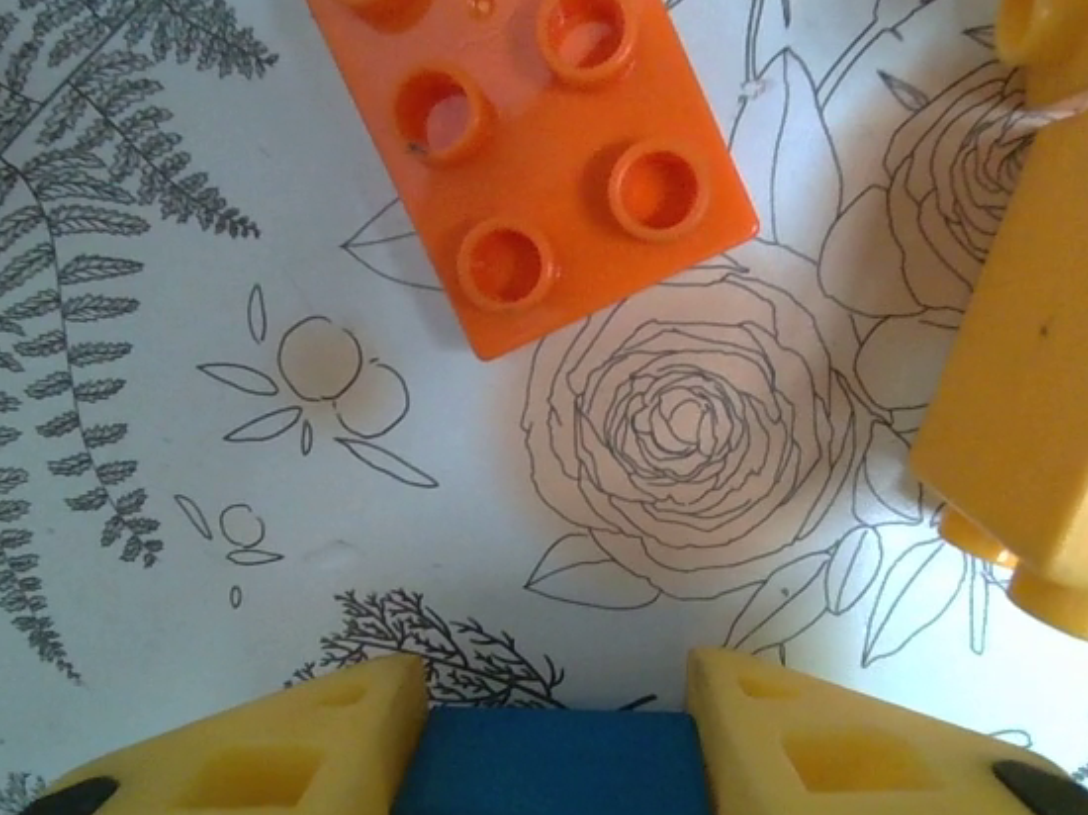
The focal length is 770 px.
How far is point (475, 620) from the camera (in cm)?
9.6
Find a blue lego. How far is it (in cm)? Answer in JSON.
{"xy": [556, 790], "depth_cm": 7.6}
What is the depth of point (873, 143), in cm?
8.1
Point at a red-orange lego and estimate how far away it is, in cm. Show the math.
Position in the image: (523, 115)
Endpoints: (379, 148), (667, 12)
Span in the image = √((667 − 379)² + (148 − 12)²) = 318 px
Actual span ≈ 3.1 cm
Distance from the camera = focal length × actual span / span in the image = 770 × 3.1 / 318 = 7.5 cm
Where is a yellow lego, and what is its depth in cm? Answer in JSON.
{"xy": [1065, 364], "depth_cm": 6.1}
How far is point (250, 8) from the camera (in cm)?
8.7
